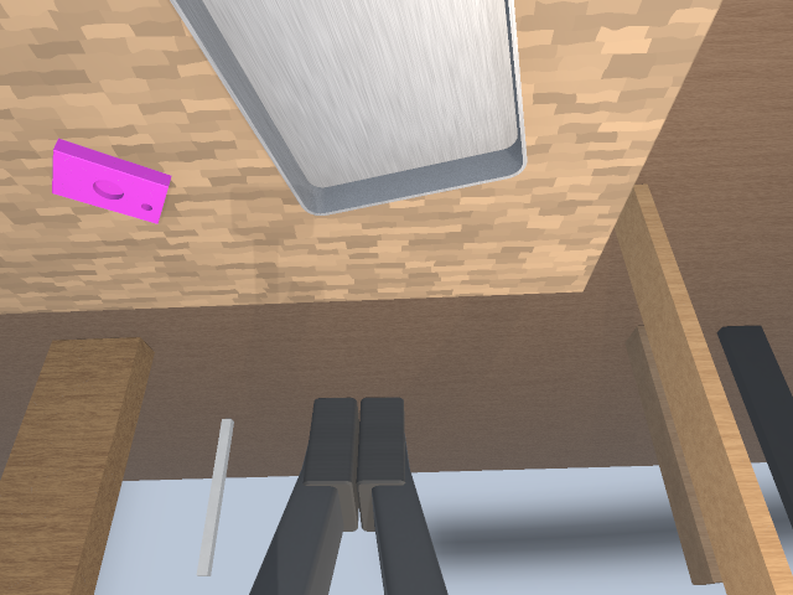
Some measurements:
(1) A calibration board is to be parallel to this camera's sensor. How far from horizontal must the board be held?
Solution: ~58°.
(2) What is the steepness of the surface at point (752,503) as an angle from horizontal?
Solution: ~89°.
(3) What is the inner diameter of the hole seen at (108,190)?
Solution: ~2cm.
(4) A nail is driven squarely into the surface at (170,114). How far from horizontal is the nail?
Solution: ~90°.
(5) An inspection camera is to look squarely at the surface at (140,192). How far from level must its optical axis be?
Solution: ~90°.
